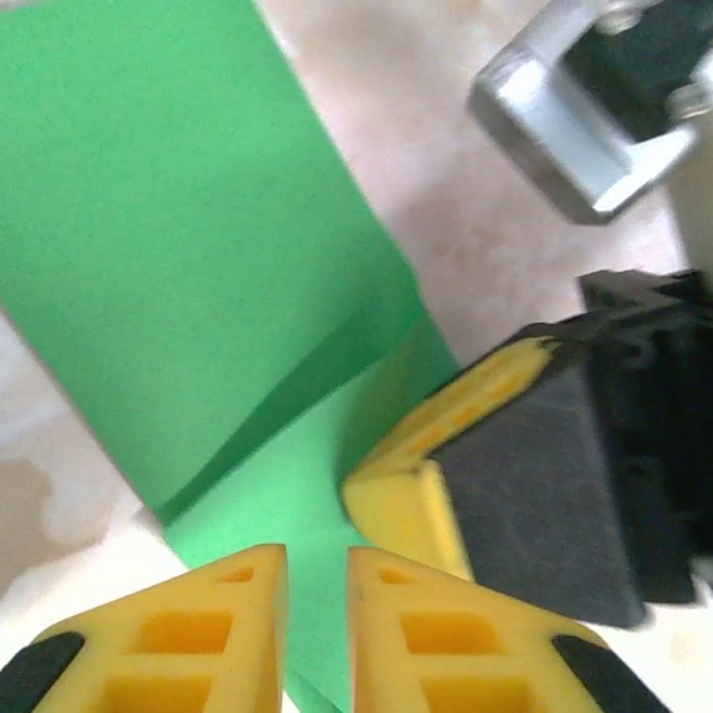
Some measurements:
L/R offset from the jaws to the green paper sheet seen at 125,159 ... Left: 4.5 cm.
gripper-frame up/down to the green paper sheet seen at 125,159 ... Up: 5.5 cm.
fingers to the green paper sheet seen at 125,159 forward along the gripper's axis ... 7.3 cm.
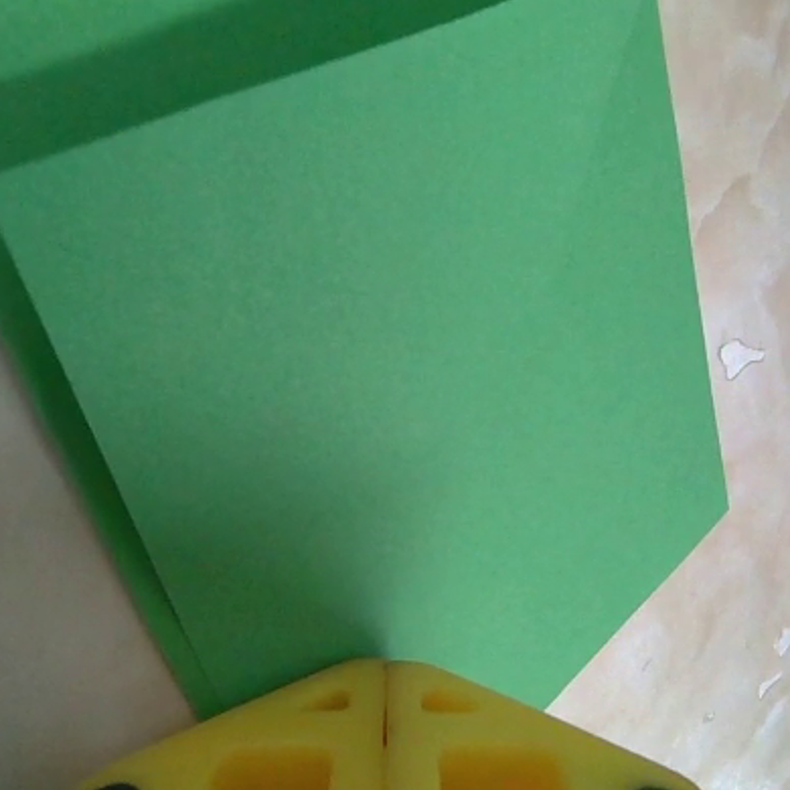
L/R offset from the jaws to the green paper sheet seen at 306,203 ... Left: 0.8 cm.
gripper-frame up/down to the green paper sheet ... Up: 5.6 cm.
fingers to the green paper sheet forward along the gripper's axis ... 1.0 cm.
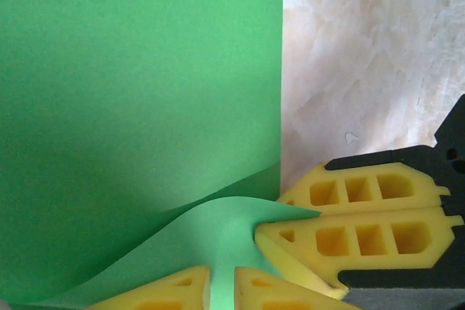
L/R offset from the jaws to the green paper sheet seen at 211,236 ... Left: 0.4 cm.
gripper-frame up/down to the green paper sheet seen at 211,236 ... Up: 0.6 cm.
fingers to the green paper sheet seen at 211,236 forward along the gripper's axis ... 1.4 cm.
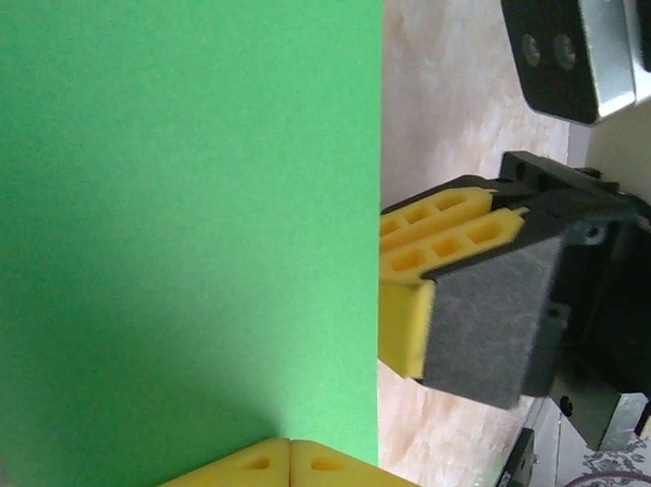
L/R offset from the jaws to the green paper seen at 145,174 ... Left: 2.2 cm.
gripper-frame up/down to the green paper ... Up: 5.7 cm.
